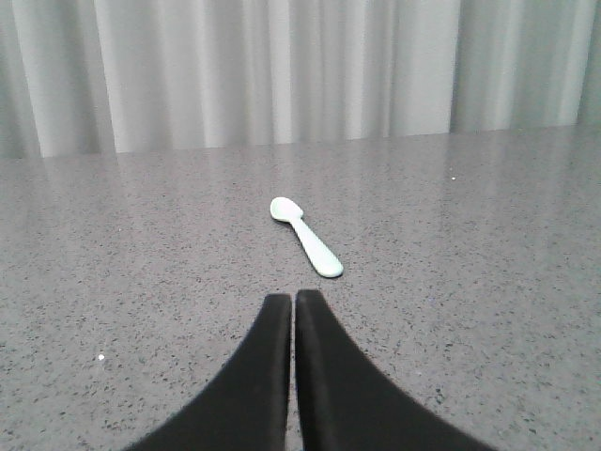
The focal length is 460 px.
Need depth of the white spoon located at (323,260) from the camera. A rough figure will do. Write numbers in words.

Three hundred eighty-three millimetres

